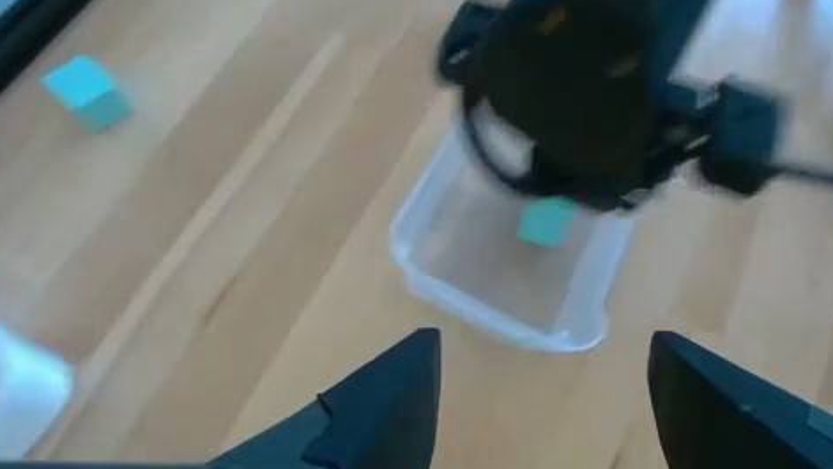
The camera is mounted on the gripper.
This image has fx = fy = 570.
[request] how far the teal block seen at (82, 85) from gripper fingers
I need it in millimeters. Reply in plain English.
[reply] Close to 389 millimetres.
